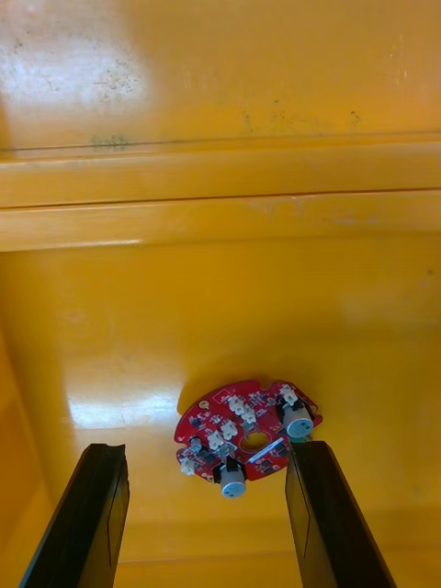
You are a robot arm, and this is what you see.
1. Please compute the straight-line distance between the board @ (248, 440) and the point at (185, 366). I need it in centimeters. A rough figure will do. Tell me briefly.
A string stretched from the board @ (248, 440) to the point at (185, 366) would measure 7 centimeters.
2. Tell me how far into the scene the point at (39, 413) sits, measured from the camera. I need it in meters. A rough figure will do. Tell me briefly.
The point at (39, 413) lies at roughly 0.23 meters from the camera.
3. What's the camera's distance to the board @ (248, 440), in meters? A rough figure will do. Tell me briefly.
Seen from the camera, the board @ (248, 440) lies at a depth of 0.23 meters.
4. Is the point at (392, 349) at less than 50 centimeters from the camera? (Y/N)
Y
